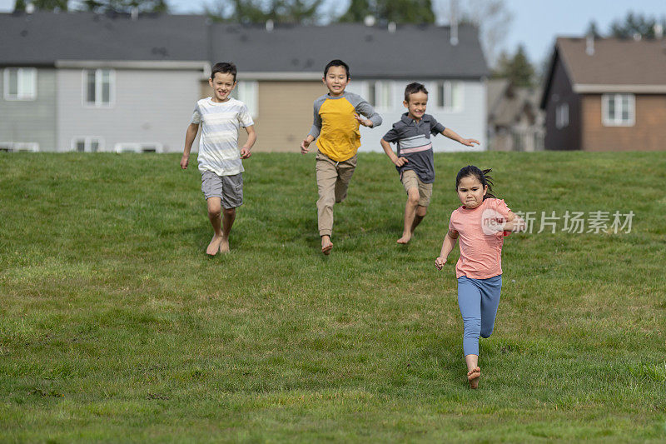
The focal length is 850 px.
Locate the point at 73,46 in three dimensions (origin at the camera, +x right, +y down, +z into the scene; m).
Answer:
(-10.97, -7.43, 36.03)

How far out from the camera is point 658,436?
203 inches

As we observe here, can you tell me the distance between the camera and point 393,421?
5.57 metres

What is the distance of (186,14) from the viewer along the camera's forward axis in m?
38.3

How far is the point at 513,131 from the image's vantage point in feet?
242

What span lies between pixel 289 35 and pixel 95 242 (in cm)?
2901

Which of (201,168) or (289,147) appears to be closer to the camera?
(201,168)

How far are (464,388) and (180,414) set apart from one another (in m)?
2.30

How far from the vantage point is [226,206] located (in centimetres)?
1049

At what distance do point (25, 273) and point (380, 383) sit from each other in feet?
16.5

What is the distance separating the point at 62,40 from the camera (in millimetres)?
36406

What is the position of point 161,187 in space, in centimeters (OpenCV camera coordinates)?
(-288, -58, 1424)

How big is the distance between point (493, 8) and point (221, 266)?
5174 centimetres

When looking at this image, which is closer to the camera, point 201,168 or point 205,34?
point 201,168

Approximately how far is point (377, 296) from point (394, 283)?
1.85ft

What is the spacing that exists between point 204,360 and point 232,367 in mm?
387

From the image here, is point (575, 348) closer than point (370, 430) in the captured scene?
No

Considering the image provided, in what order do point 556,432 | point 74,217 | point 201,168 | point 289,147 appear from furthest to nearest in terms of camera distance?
point 289,147 > point 74,217 > point 201,168 > point 556,432

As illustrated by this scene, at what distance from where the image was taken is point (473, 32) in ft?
130

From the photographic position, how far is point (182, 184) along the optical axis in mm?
14445

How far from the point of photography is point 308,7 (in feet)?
204

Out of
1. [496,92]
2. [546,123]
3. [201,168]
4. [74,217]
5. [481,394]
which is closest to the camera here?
[481,394]

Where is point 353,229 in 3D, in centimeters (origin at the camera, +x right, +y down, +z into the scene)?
(29, 11, 1227)
